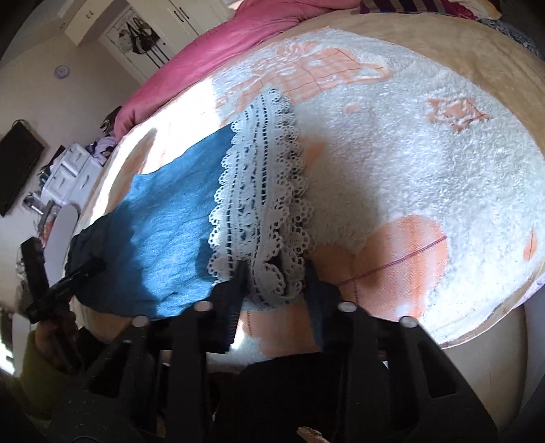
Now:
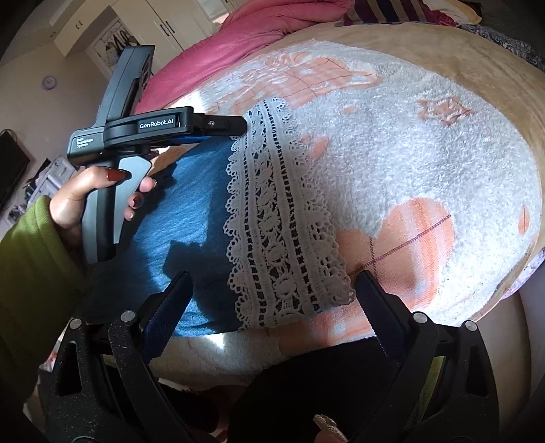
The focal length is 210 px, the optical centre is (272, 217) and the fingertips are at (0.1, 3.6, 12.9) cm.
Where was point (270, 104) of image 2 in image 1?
[267, 97]
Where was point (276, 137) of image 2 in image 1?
[265, 132]
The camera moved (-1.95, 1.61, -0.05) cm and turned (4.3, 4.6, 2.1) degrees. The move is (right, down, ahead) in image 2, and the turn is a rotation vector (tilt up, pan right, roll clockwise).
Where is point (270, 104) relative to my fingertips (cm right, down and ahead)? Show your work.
Same point in image 1: (267, 97)
Lens distortion: noticeable, but triangulation still works here
Corrected for the turn = (267, 97) rotated by (-4.3, -4.6, -2.1) degrees = (247, 117)
Parallax in x = 247 - 270 = -23 px
Pixels from centre = 247 - 272 = -25 px
Depth = (focal length * move right - pixels from centre * move ahead) / parallax = (210 * (-1.95) - (-25) * (-0.05)) / (-23) = (-409.5 - 1.25) / (-23) = -410.75 / (-23) = 17.9 cm
Right of the camera ≈ -0.2 cm
Down from the camera ≈ -10.7 cm
From the fingertips = (right, down, depth) - fingertips = (-0.2, -10.7, 17.9) - (0.1, 3.6, 12.9) = (-0.3, -14.3, 5.0) cm
Is that point where the fingertips would close? no
